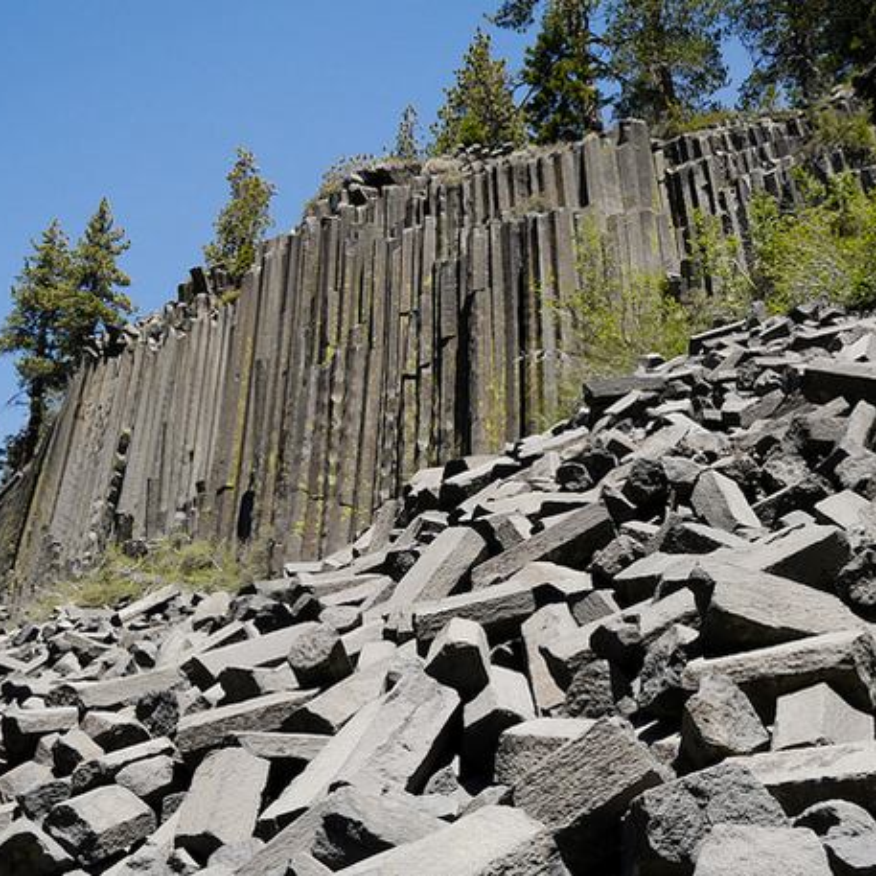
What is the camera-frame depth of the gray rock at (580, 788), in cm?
190.0
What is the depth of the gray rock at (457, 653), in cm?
278.5
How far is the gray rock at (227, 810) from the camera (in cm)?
268.0
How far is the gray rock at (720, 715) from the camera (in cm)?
201.8
